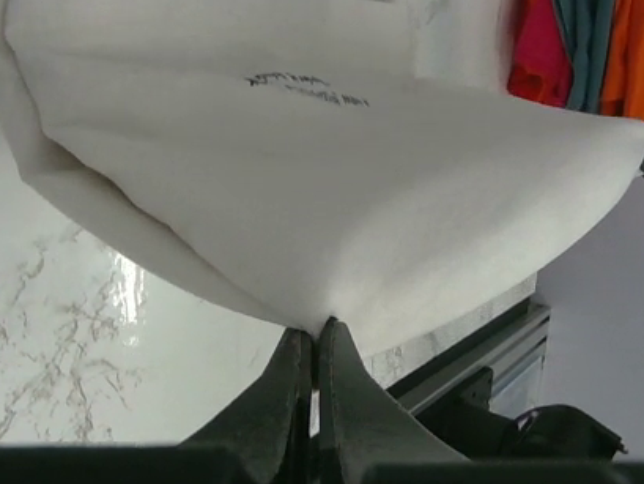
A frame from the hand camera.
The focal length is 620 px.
The camera sees the spot at pixel (77, 434) at a depth of 10.9 inches.
Straight-line distance, the spot at pixel (238, 290) to the spot at pixel (2, 390): 5.9 inches.
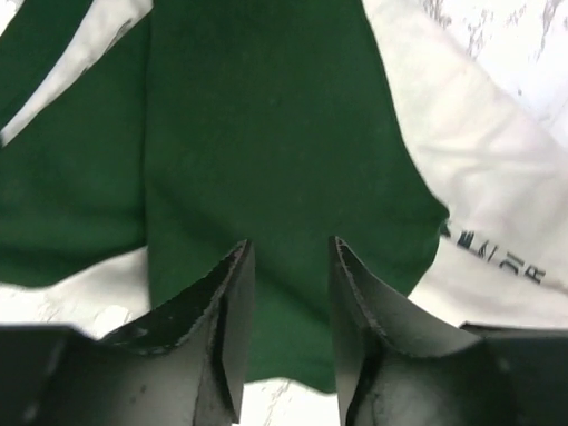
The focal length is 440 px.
The camera sees the spot at pixel (3, 307) at a depth of 9.3 inches.
Straight-line distance, the spot at pixel (3, 307) to the spot at pixel (105, 171): 3.6 inches.
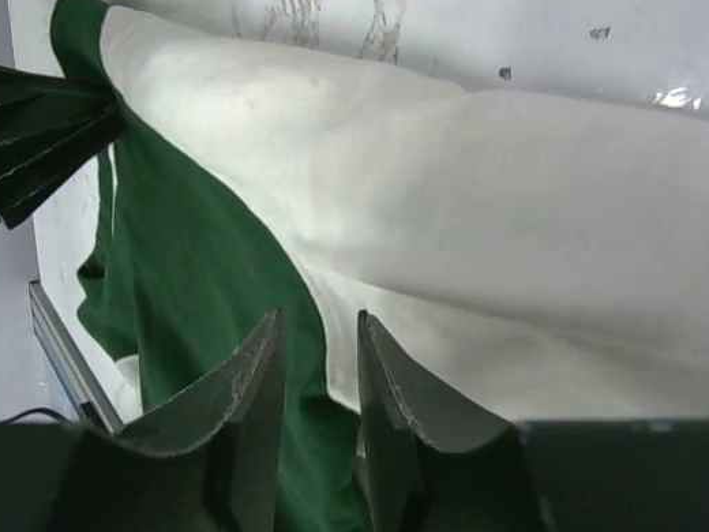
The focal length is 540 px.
The camera sees the spot at pixel (391, 138) at a depth of 5.4 inches.
Straight-line distance, the spot at pixel (618, 322) to the spot at pixel (430, 190): 2.1 inches.
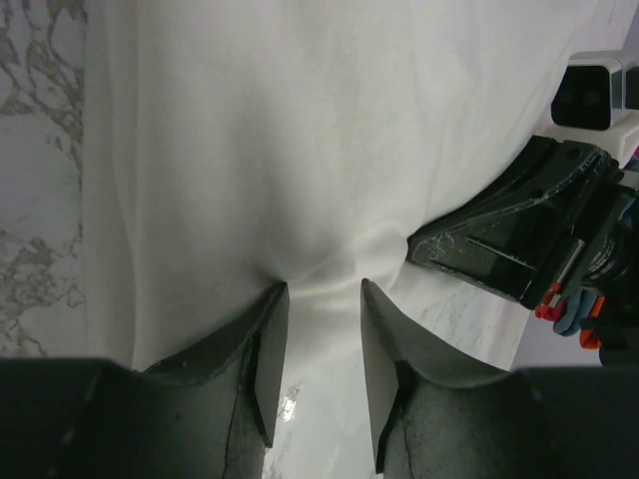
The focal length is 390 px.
The camera sees the spot at pixel (432, 300) at a depth of 11.8 inches.
Straight-line distance, the spot at pixel (402, 77) to the spot at pixel (432, 300): 6.9 inches.
